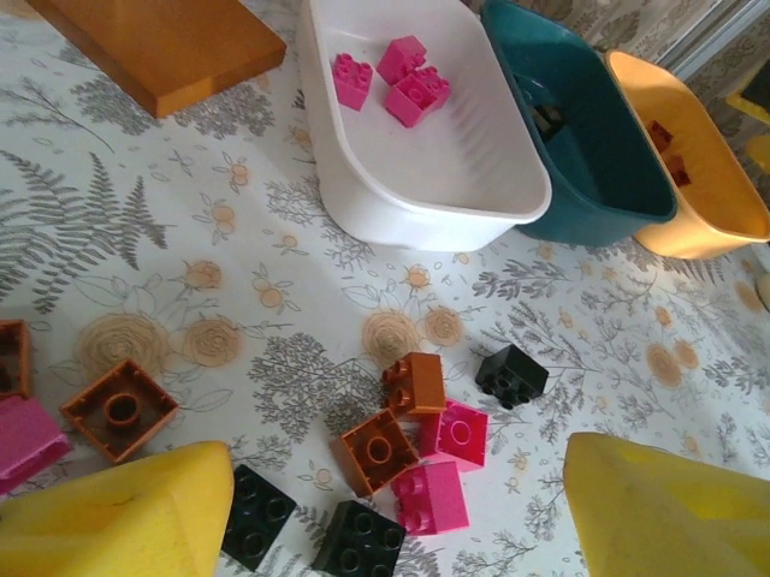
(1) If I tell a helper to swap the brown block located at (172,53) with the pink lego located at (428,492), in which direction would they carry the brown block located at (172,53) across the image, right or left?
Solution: right
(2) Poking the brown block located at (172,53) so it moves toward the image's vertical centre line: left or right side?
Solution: left
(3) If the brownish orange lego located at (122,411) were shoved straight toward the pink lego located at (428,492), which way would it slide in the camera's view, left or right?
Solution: right
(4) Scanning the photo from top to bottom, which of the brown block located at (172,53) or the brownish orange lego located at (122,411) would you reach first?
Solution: the brown block
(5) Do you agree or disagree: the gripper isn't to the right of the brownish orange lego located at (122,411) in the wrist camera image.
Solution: disagree
